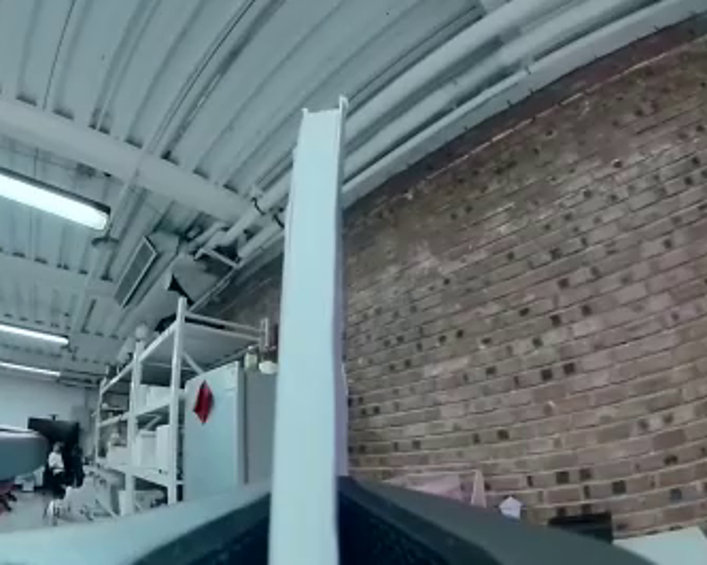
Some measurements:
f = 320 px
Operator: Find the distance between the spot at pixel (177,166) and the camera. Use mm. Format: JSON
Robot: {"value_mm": 1906}
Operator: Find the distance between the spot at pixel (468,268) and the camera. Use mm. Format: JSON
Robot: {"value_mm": 1350}
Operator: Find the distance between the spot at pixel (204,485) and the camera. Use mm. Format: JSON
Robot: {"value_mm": 1126}
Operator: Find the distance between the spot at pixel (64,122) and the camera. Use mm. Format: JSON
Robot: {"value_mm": 1395}
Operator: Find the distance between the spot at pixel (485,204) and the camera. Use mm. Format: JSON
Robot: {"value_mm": 1384}
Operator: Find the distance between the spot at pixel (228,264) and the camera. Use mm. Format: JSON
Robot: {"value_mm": 2369}
